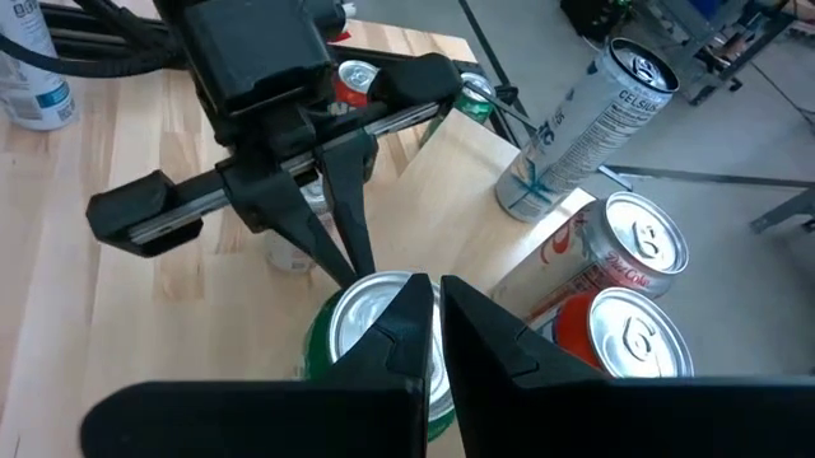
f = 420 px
From the viewpoint of someone looking back toward the camera, is the green can at pixel <471, 103> left of the silver can at pixel <624, 90>?
Answer: no
Is the sign of range_to(the green can at pixel <471, 103>) minus range_to(the silver can at pixel <624, 90>) negative or positive?
Answer: positive
If a vertical crop line were drawn between the silver can at pixel <624, 90> and the green can at pixel <471, 103>, which side, left or right, should you keep to retain the silver can at pixel <624, 90>?
Answer: right
Suppose we store range-from-camera for the green can at pixel <471, 103> and the silver can at pixel <624, 90>. Which gets the maximum of the two ranges, the silver can at pixel <624, 90> or the green can at pixel <471, 103>?
Answer: the green can
